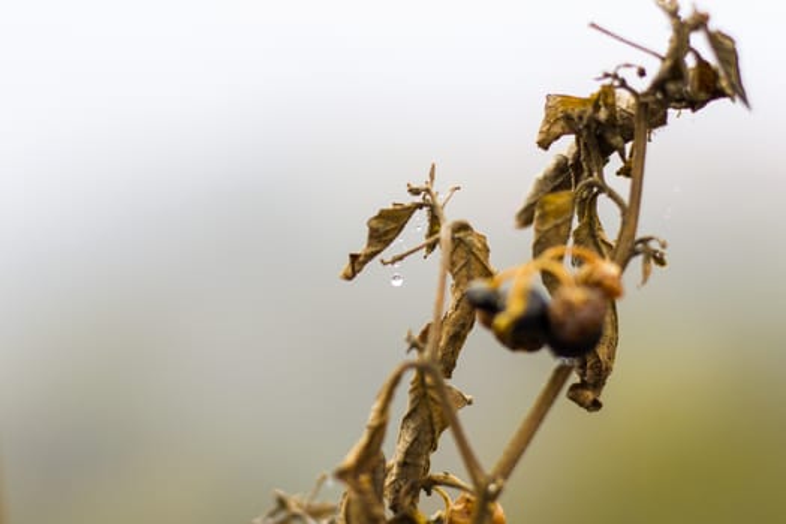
**Question:** What's the end-to-end length of the brown withered leaf located at column 460, row 304 in cm? Use a full sentence.
**Answer:** In real life, the brown withered leaf located at column 460, row 304 is about 2.0 cm long.

**Question:** open gripper how much for the brown withered leaf located at column 460, row 304 in cm? Use a full sentence.
**Answer:** The real width of the brown withered leaf located at column 460, row 304 is roughly 0.6 cm.

**Question:** Would you mind estimating how wide the yellow dried leaf located at column 379, row 235 is in cm? Use a full sentence.
**Answer:** The width across the yellow dried leaf located at column 379, row 235 works out to 0.4 cm.

**Question:** Depth reading at the brown withered leaf located at column 460, row 304 in cm? Use a full sentence.
**Answer:** From the viewpoint of this photo, the brown withered leaf located at column 460, row 304 is 21.3 cm away.

**Question:** What's the biggest dimension of the yellow dried leaf located at column 379, row 235 in cm? Use a full sentence.
**Answer:** The length of the yellow dried leaf located at column 379, row 235 is about 1.4 cm.

**Question:** Please tell me the depth of the yellow dried leaf located at column 379, row 235 as seen from the camera. Use cm. Use a full sentence.
**Answer:** The depth of the yellow dried leaf located at column 379, row 235 is 21.4 cm.

